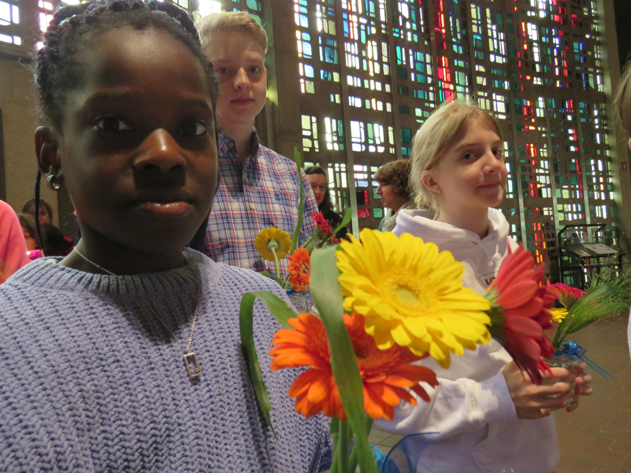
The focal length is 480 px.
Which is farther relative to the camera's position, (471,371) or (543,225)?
(543,225)

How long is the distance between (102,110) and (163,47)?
0.35 feet

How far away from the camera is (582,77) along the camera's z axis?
26.3ft

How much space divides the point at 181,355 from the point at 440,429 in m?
0.61

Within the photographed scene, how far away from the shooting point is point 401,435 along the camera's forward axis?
3.70ft

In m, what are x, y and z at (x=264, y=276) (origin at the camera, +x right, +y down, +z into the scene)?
(-0.09, 0.07, 0.82)

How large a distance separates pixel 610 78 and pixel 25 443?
9.89 meters

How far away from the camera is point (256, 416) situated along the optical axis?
612mm

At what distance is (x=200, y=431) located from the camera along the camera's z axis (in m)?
0.55

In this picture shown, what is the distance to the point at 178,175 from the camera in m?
0.53

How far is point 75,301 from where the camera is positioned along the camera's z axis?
55 cm

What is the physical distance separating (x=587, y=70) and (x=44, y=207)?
28.3 feet

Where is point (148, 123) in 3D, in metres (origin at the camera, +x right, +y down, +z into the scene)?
(-0.18, -0.12, 0.52)

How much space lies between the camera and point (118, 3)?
58cm

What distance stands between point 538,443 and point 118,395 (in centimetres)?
103

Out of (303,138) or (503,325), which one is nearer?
(503,325)

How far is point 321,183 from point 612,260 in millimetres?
5983

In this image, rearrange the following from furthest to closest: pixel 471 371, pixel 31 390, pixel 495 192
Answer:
pixel 495 192 → pixel 471 371 → pixel 31 390

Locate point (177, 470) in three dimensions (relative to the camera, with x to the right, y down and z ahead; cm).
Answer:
(-15, 25, 52)

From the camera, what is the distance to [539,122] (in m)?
7.33

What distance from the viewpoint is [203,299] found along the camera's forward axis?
0.66 m

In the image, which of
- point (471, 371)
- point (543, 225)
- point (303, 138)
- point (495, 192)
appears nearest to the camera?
point (471, 371)

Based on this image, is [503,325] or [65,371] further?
[65,371]
